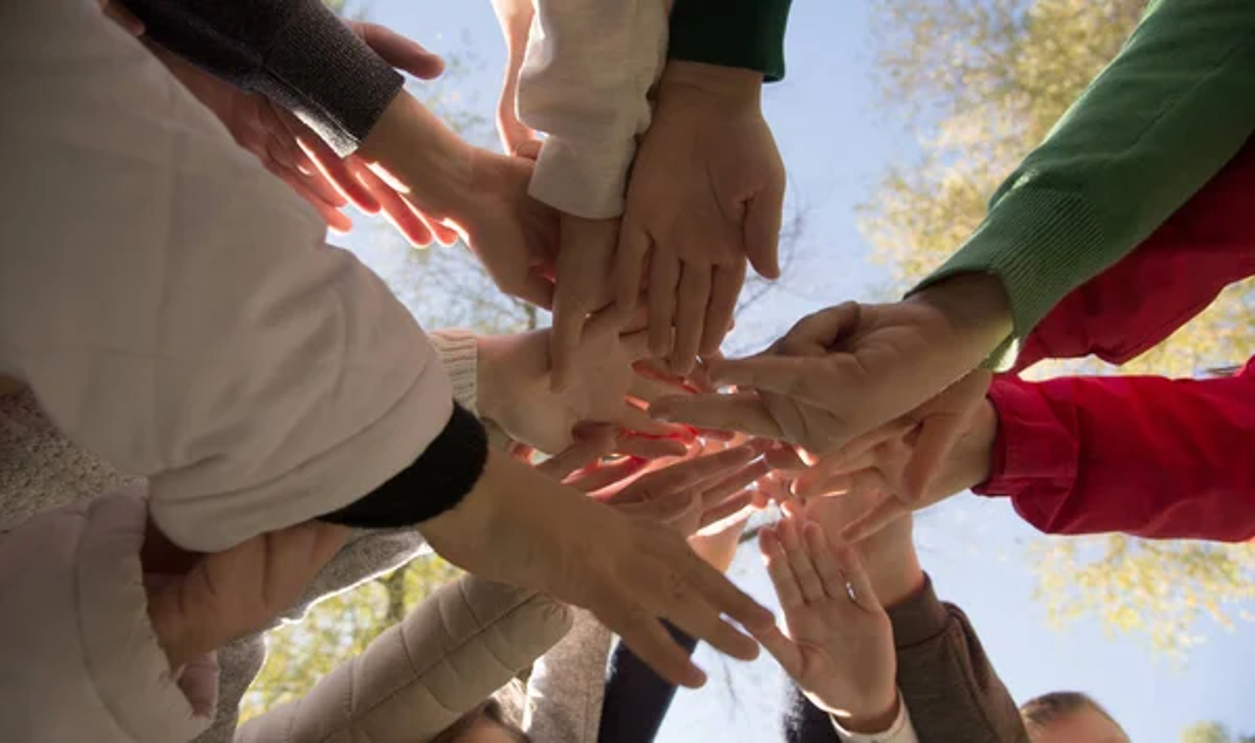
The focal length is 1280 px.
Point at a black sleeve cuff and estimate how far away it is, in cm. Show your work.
Location: (425, 480)
Endpoints: (358, 528), (486, 434)
Apparent span = √((486 - 358)² + (528 - 434)²) = 159 px
True span ≈ 8.0 cm
Depth = focal length · true span / apparent span = 1280 · 8.0 / 159 = 64.4 cm
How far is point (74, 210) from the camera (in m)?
0.582
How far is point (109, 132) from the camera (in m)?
0.589
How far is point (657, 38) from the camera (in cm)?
80.3
